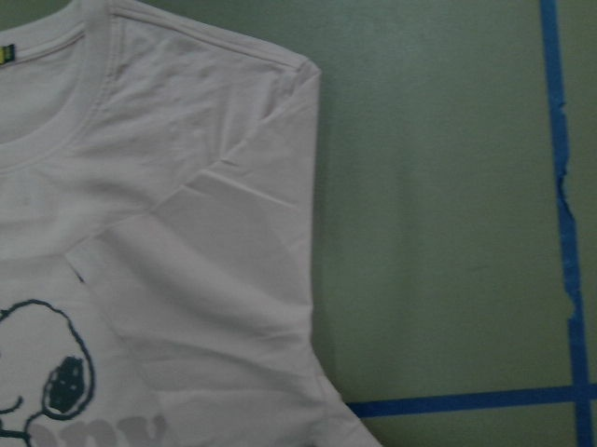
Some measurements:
Check: point (105, 406) nearer than 0.45 meters to camera? yes
Check: point (493, 250) nearer than 0.6 meters to camera? yes
Check: point (239, 227) nearer than 0.1 meters to camera? no
